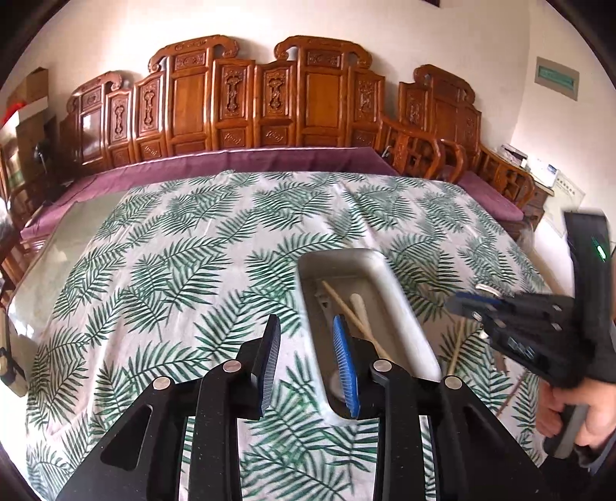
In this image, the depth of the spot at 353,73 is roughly 93.8 centimetres.
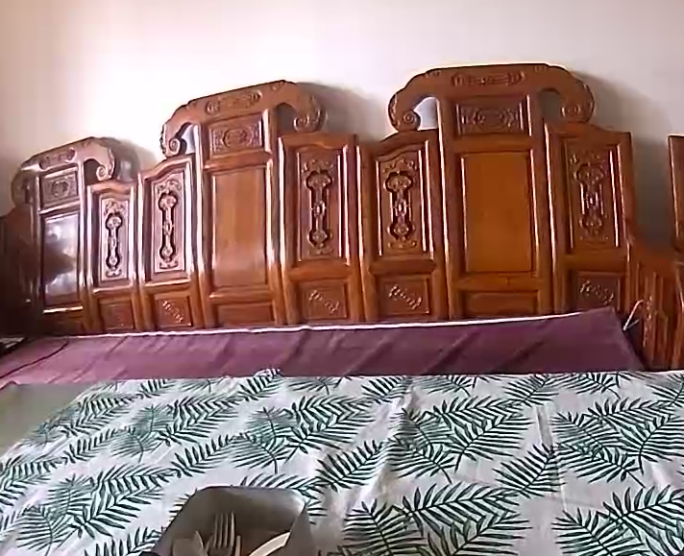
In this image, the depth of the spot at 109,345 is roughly 165.3 centimetres.
